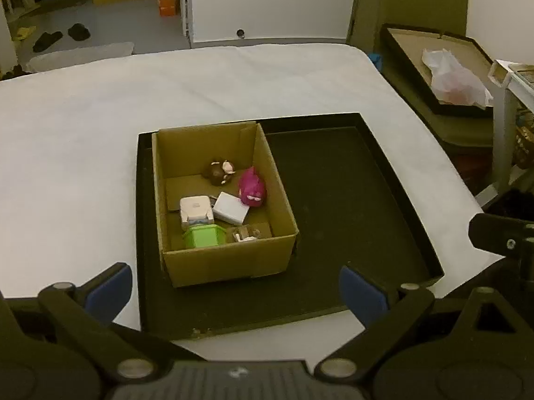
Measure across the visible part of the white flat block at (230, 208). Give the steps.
Real size ≈ 4.4 cm
Edge pixels: (215, 202), (246, 216)
Apparent size = √((246 - 215)² + (216 - 202)²) = 34 px
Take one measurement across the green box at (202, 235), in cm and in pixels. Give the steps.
Real size ≈ 4.9 cm
Edge pixels: (184, 238), (226, 233)
Apparent size = √((226 - 184)² + (238 - 233)²) = 42 px
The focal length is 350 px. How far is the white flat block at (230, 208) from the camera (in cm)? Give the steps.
Depth = focal length · real size / apparent size = 350 · 4.4 / 34 = 45.3 cm
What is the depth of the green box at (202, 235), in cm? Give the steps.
Depth = focal length · real size / apparent size = 350 · 4.9 / 42 = 40.8 cm
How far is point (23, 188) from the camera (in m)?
0.500
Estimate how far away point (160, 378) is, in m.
0.056
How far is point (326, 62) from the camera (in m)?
0.791
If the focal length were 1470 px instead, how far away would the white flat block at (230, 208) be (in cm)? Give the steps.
Depth = focal length · real size / apparent size = 1470 · 4.4 / 34 = 190.2 cm
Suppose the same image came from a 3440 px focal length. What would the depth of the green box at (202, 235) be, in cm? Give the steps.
Depth = focal length · real size / apparent size = 3440 · 4.9 / 42 = 401.3 cm
